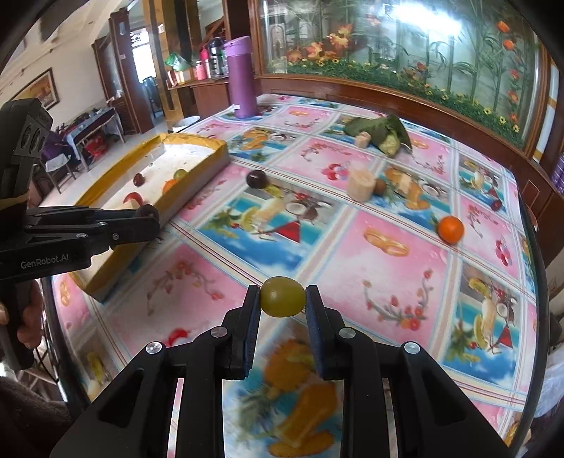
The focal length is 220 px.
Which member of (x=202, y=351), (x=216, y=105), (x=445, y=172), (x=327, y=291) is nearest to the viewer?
(x=202, y=351)

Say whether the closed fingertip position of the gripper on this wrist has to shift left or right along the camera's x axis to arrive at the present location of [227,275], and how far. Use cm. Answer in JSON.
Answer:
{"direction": "left", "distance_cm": 5.1}

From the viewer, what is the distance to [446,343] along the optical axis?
13.3cm

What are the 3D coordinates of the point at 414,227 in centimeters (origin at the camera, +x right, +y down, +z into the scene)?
(15.9, -1.0, 22.2)

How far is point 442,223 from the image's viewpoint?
0.198 metres

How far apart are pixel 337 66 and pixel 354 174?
3.911ft

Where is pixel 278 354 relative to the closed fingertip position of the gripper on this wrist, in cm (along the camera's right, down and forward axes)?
(-0.2, 5.5, 2.0)

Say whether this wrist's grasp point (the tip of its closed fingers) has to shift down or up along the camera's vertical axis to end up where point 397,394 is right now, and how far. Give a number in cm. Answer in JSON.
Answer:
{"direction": "down", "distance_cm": 2.0}

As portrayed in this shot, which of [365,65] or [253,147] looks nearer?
[253,147]

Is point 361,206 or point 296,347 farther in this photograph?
point 361,206

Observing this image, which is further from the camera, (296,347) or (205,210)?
(205,210)

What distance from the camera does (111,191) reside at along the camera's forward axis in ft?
0.982

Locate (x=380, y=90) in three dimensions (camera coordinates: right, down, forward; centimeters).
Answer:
(53.4, -77.4, 87.3)

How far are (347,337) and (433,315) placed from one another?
5.68 inches

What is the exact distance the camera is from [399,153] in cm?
33.7

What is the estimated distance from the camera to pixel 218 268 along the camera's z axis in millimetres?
204

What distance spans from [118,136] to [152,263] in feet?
14.111

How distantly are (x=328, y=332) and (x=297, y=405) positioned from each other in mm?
94

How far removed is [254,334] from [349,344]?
0.044m

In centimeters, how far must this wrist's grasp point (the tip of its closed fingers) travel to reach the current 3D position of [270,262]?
7.8

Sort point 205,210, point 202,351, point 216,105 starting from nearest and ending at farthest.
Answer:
point 202,351, point 205,210, point 216,105

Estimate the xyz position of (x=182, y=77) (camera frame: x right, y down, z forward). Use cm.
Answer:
(-87.6, -140.7, 140.7)

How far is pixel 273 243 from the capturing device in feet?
0.723

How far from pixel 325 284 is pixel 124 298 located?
0.684ft

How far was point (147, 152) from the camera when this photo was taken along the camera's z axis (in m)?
0.344

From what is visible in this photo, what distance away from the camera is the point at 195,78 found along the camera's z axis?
1.453m

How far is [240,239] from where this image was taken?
22.7 cm
